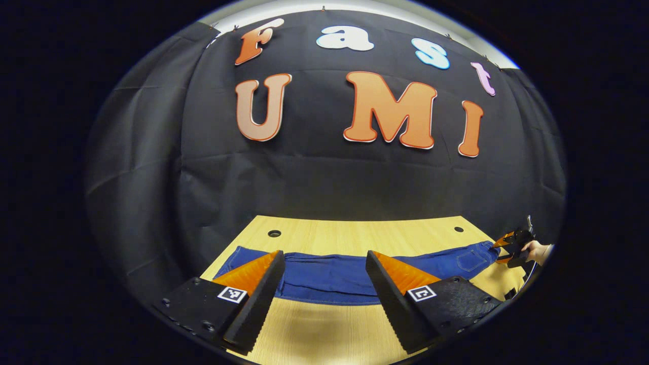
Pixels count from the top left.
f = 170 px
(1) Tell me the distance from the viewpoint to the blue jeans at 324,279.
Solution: Somewhere near 0.214m.
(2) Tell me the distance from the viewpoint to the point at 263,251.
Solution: Somewhere near 0.286m.
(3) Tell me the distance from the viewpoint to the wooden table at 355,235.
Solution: Somewhere near 0.348m.
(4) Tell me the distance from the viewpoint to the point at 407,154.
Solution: Somewhere near 0.298m.
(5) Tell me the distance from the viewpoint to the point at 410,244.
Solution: Somewhere near 0.298m.
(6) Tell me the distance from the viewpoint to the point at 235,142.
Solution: Somewhere near 0.347m.
